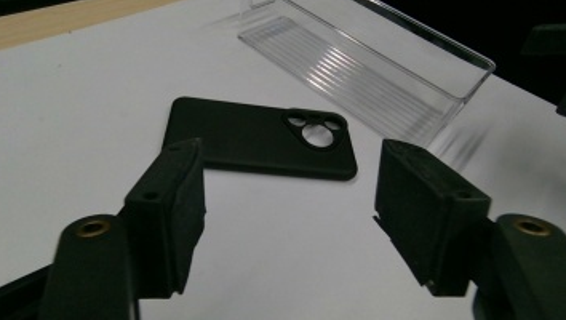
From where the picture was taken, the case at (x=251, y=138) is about 298mm away.
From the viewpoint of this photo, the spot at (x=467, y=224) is 76mm away.
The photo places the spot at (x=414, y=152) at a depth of 97mm.
